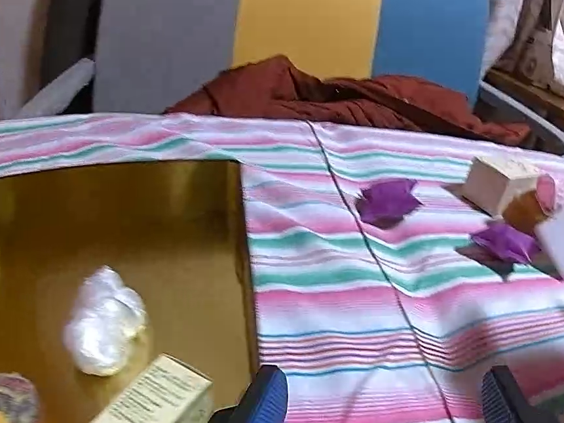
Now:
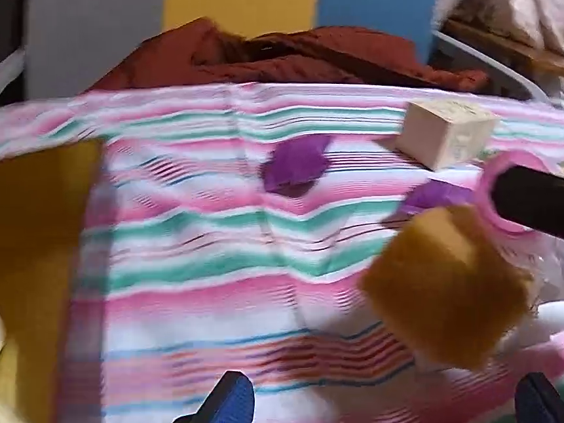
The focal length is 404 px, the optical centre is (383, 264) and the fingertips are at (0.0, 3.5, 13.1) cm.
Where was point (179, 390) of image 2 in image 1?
[315, 364]
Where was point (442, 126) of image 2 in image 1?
[503, 180]
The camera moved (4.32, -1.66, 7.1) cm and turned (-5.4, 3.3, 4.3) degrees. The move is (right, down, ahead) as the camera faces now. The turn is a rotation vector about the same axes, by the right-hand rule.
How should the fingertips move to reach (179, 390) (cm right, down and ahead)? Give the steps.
Same point in image 1: (315, 364)
Lens distortion: too large to triangulate
Depth by eye ≈ 15.6 cm
Right of the camera ≈ -9.0 cm
Down from the camera ≈ 5.6 cm
Offset = (right, down, depth) − fingertips = (-9.0, 5.6, 15.6) − (0.0, 3.5, 13.1) = (-9.0, 2.1, 2.5) cm
Between the fingers? no
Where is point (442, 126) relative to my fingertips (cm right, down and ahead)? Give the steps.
Same point in image 1: (503, 180)
Lens distortion: too large to triangulate
Depth by eye ≈ 32.9 cm
Right of the camera ≈ 5.1 cm
Down from the camera ≈ -11.8 cm
Offset = (right, down, depth) − fingertips = (5.1, -11.8, 32.9) − (0.0, 3.5, 13.1) = (5.1, -15.3, 19.8) cm
Between the fingers? no
